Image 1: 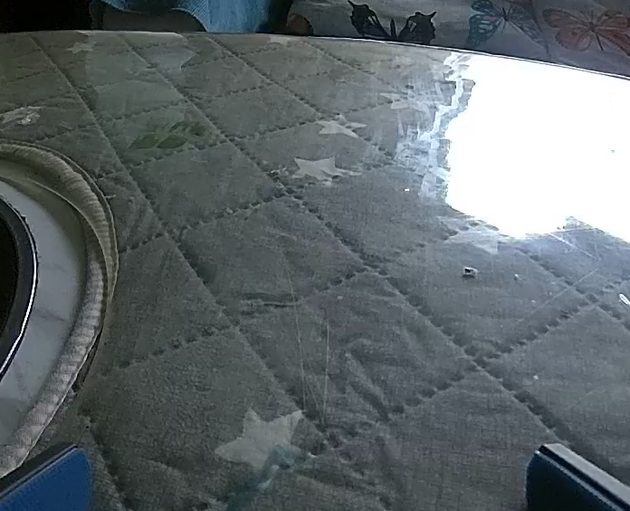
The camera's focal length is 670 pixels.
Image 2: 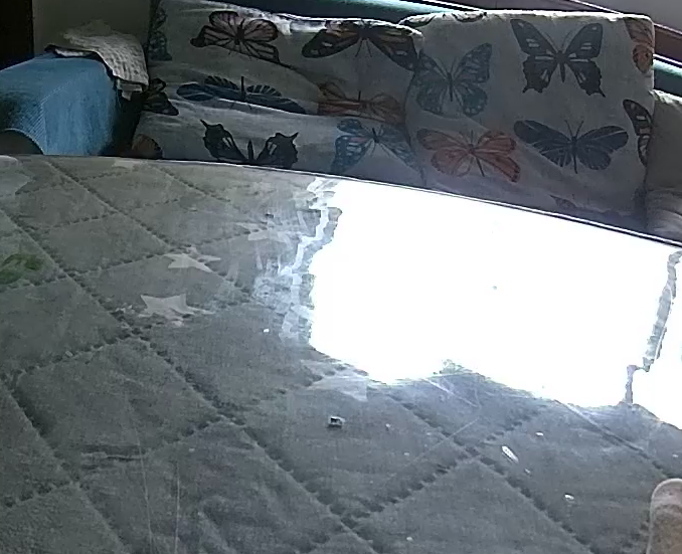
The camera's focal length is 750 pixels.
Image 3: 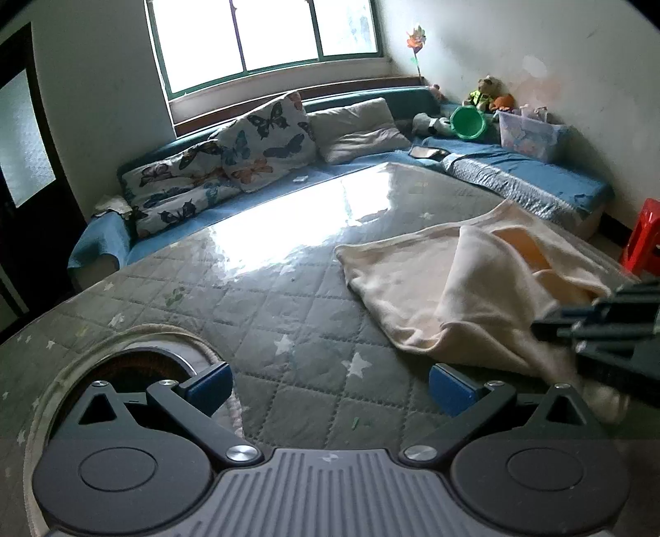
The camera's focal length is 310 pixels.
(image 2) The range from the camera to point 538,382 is 27.1 cm.
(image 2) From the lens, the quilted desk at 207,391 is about 23.3 cm away.
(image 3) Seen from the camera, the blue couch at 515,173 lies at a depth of 125.3 cm.
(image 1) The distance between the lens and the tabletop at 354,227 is 24.9 cm.
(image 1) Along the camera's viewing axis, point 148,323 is 20.4 cm out.
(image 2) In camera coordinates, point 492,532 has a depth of 19.4 cm.
